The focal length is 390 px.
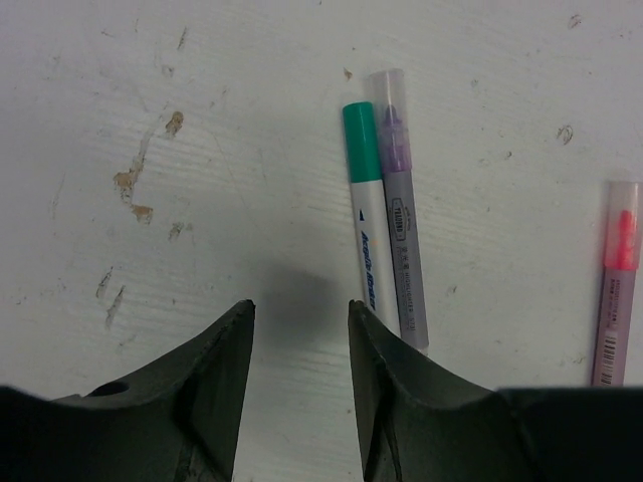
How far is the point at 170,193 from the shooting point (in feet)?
0.51

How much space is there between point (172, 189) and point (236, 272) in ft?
0.14

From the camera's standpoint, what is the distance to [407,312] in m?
0.17

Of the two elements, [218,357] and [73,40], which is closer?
[218,357]

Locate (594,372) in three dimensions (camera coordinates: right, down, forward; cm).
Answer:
(12.7, 6.1, 18.4)

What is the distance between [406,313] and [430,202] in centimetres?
4.8

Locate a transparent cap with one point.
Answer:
(388,100)

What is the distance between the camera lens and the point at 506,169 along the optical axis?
0.17 m

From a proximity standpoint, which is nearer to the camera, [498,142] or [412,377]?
[412,377]

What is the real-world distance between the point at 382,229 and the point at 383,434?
87 mm

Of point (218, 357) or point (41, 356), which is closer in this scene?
point (218, 357)

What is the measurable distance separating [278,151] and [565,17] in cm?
13.2

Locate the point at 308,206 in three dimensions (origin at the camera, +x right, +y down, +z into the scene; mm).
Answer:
(-8, -16, 162)

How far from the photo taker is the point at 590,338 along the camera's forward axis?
0.18m

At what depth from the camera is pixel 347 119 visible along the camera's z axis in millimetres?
153

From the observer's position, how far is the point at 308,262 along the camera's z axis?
166mm

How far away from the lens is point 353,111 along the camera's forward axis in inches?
5.91

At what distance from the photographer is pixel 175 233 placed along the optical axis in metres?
0.16
